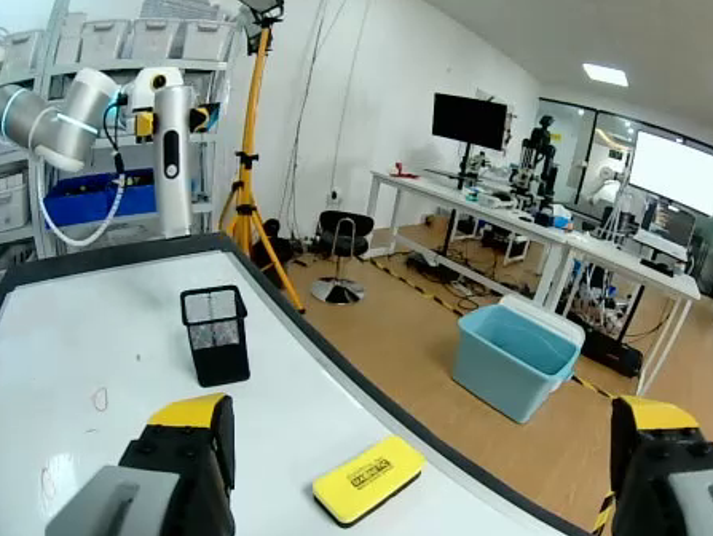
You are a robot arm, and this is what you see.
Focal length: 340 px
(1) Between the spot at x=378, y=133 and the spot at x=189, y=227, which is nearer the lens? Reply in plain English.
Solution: Pretty sure it's the spot at x=189, y=227.
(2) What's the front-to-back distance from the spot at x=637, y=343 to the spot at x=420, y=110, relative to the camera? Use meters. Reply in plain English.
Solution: That's about 1.36 m.
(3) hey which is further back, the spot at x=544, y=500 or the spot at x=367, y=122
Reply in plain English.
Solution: The spot at x=367, y=122, it's more distant.
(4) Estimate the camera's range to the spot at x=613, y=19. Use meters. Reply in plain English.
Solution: Looks like 1.72 m.
